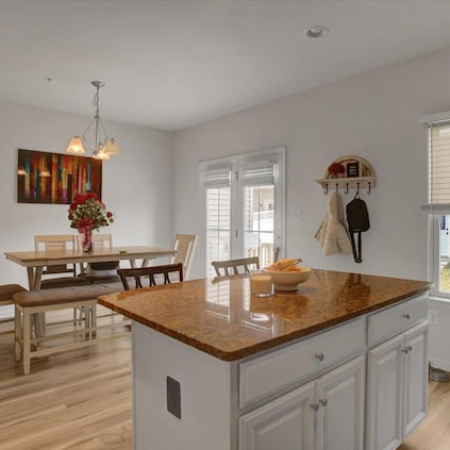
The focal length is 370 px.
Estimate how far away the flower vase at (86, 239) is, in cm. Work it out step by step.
Opposite edges: (85, 228), (87, 252)
Real span: about 24.0 cm
Apparent span = sqrt((87 - 85)^2 + (252 - 228)^2) = 24 px
Distance from the camera = focal length * real span / apparent span = 370 * 24.0 / 24 = 370.0 cm
